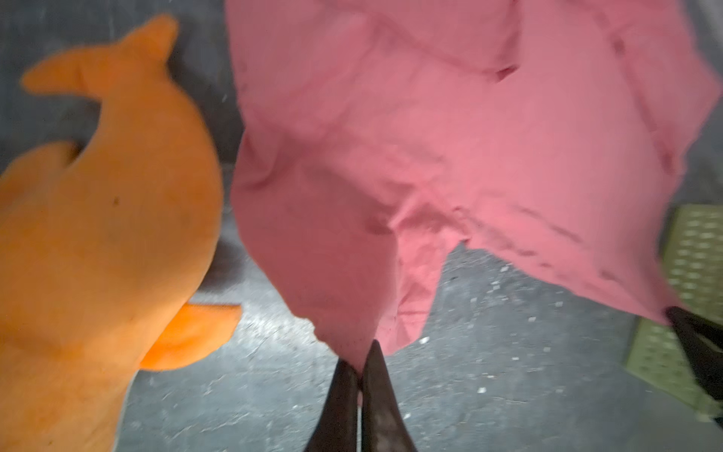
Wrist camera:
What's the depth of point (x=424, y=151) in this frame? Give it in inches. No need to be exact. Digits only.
8
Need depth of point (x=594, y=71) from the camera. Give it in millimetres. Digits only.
255
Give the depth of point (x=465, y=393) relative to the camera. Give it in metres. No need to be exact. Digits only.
0.26
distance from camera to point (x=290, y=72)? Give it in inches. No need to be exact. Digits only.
6
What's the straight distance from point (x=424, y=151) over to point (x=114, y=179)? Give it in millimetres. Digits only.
181
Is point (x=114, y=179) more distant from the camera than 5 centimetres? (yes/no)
yes
